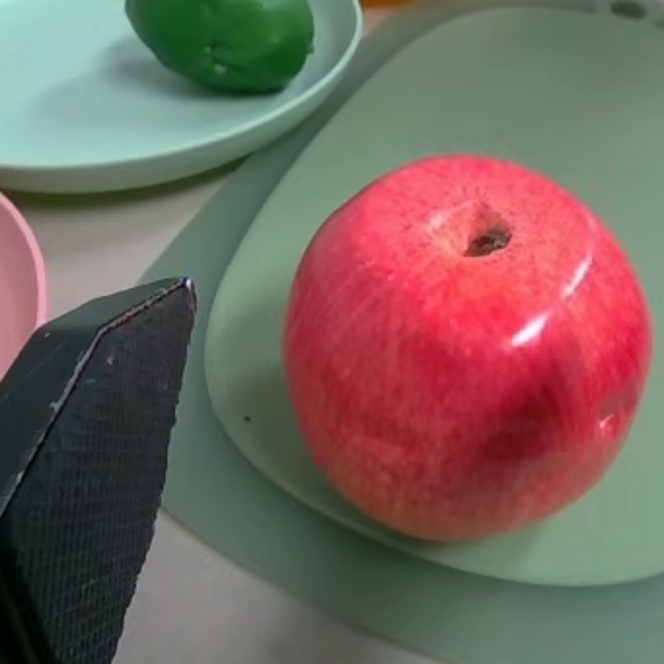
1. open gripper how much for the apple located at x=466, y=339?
Around 73 mm across.
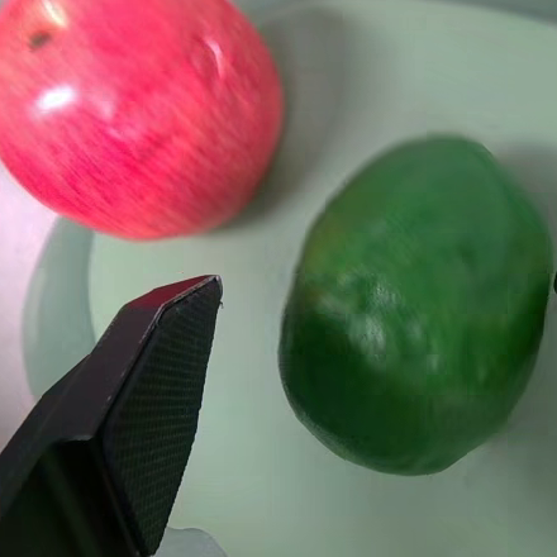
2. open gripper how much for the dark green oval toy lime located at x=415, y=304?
Around 49 mm across.
